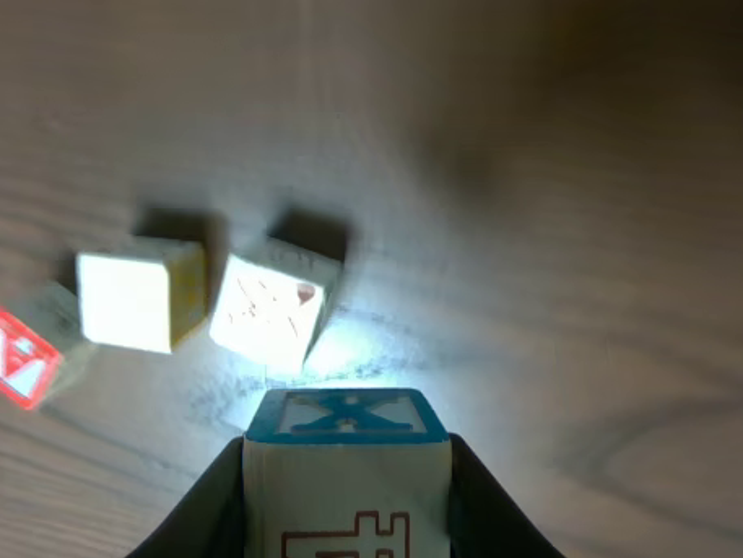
What's the minimum gripper opening that fits around the white block at pixel 270,316? [centimeters]

3.3 centimetres

